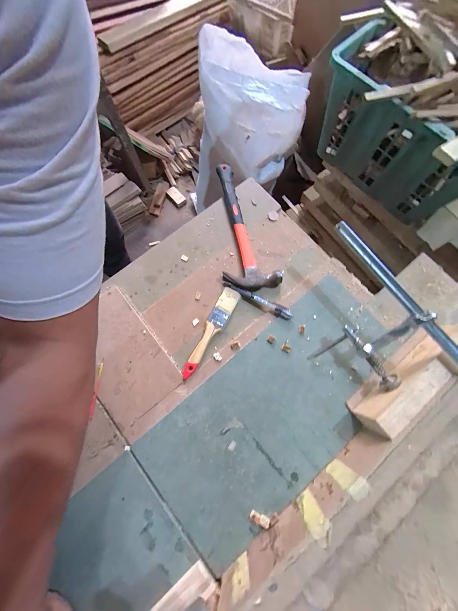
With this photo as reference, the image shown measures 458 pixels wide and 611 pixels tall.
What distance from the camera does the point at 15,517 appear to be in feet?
0.613

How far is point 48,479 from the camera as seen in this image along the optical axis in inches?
7.71

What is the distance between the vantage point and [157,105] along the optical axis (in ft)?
4.721

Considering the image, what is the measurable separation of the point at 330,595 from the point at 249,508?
0.391 feet

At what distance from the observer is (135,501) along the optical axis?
32.8cm

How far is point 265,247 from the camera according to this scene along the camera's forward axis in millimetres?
434

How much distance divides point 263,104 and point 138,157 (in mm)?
757

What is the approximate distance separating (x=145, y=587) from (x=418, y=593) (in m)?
0.397

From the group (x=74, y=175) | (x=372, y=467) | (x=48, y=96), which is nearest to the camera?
(x=48, y=96)

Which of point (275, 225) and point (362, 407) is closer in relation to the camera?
point (362, 407)

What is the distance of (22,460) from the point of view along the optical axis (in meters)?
0.187

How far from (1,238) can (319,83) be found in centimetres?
121.9

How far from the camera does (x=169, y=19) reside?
53.50 inches

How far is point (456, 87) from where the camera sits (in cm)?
41.5

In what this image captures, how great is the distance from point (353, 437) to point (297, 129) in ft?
3.050

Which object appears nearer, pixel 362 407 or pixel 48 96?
pixel 48 96

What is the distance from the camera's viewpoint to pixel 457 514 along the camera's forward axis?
36.7 centimetres

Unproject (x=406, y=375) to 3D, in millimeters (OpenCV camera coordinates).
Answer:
(258, 102, 324)

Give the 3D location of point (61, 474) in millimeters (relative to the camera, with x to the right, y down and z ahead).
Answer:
(-149, 151, 200)

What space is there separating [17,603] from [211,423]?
0.230 m

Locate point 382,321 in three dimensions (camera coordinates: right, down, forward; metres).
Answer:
(0.268, 0.028, 0.390)

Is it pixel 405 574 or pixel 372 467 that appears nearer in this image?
pixel 372 467

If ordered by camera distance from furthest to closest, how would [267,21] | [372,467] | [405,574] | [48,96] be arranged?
[267,21]
[405,574]
[372,467]
[48,96]
